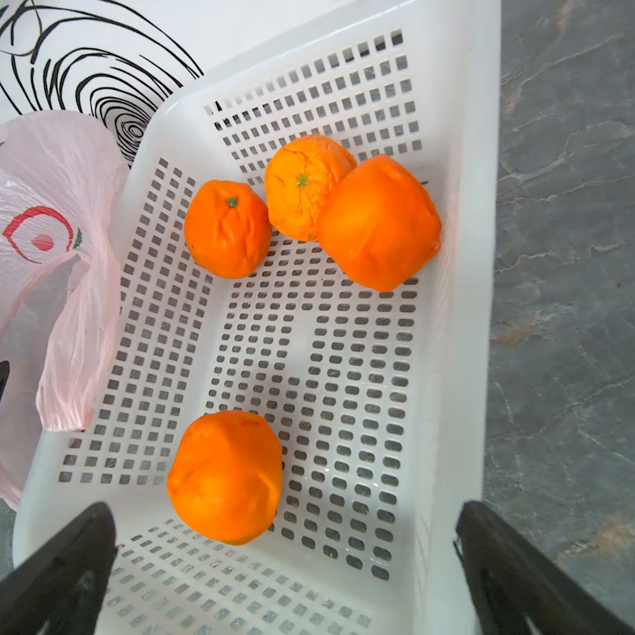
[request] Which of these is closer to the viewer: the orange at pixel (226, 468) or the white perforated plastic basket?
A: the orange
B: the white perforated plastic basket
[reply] A
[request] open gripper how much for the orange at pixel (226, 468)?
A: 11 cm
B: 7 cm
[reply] B
